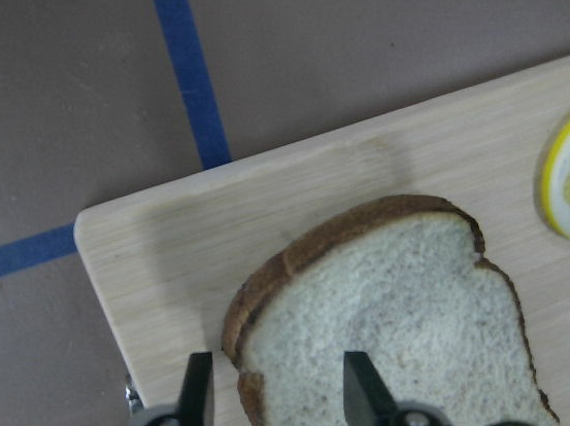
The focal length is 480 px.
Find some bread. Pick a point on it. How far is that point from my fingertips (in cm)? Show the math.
Where the fingertips would meet: at (278, 382), depth ~ 16.0 cm
Bread: at (392, 281), depth ~ 15.4 cm
Ahead = object depth - fingertip depth = 15.4 - 16.0 = -0.6 cm
Right of the fingertips ~ 3.6 cm
Down from the fingertips ~ -3.5 cm
Total distance = sqrt(ahead**2 + right**2 + down**2) = sqrt((-0.6)**2 + 3.6**2 + (-3.5)**2) = 5.1 cm
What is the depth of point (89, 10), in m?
0.136
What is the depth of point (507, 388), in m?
0.179
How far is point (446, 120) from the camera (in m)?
0.155
